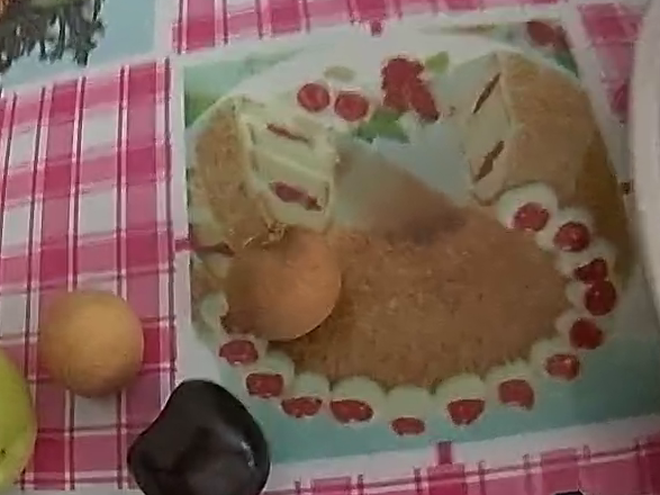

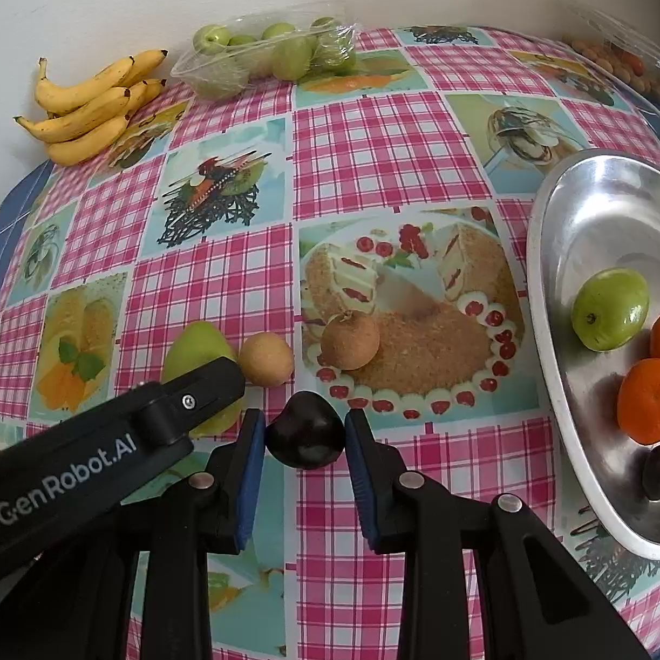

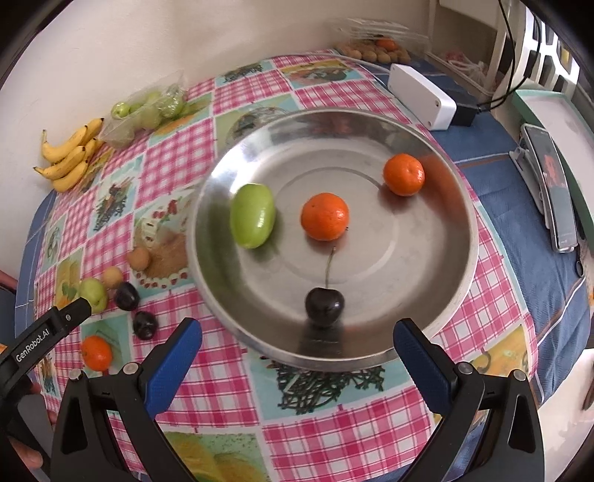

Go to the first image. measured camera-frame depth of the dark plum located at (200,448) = 13.7 cm.
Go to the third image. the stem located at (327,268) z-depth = 17.5 cm.
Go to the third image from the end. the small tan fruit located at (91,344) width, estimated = 2.6 cm.
